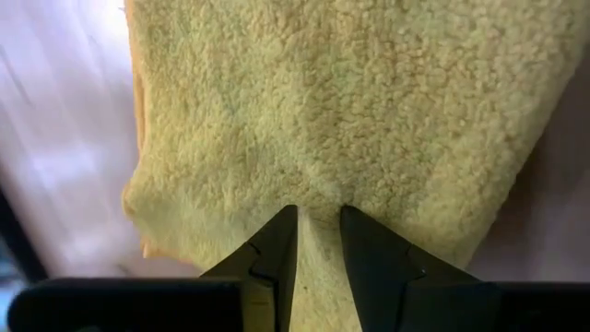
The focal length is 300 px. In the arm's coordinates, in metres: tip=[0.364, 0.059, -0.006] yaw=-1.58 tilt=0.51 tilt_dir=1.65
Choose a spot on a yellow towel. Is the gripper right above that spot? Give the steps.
Yellow towel: pixel (317, 214)
Going straight down, the gripper lands at: (327, 217)
Gap right in the picture: about -0.004 m
Gap up in the picture: about 0.001 m
Picture right, in the arm's axes = (cos(yaw), sin(yaw)) = (cos(-1.58), sin(-1.58)) = (-0.009, -1.000)
Picture up, in the arm's axes = (-sin(yaw), cos(yaw)) = (1.000, -0.009)
Move = gap right * picture right + gap up * picture up = -0.004 * (-0.009, -1.000) + 0.001 * (1.000, -0.009) = (0.001, 0.004) m
New position = tip + move = (0.364, 0.059) + (0.001, 0.004) = (0.365, 0.063) m
Length of the move = sqrt(0.001^2 + 0.004^2) = 0.004 m
Lined up (within 0.02 m)? 0.004 < 0.02, so yes
